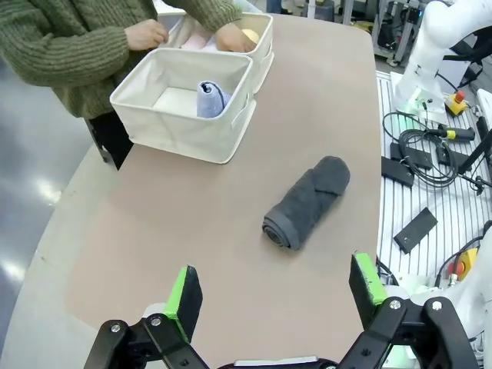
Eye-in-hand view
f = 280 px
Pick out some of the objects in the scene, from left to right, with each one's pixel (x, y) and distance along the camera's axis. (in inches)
1. white fabric storage bin: [155, 103], 28.3 in
2. pink cloth: [201, 36], 30.3 in
3. light blue rolled towel: [212, 100], 18.5 in
4. yellow rolled towel: [249, 33], 29.1 in
5. white fabric storage bin: [263, 55], 26.2 in
6. dark gray rolled towel: [289, 223], 18.0 in
7. black rectangular plate: [395, 171], 29.0 in
8. black rectangular plate: [413, 234], 25.2 in
9. black rectangular plate: [420, 158], 29.6 in
10. black rectangular plate: [443, 158], 29.7 in
11. red emergency stop button: [460, 96], 31.4 in
12. red emergency stop button: [460, 269], 21.5 in

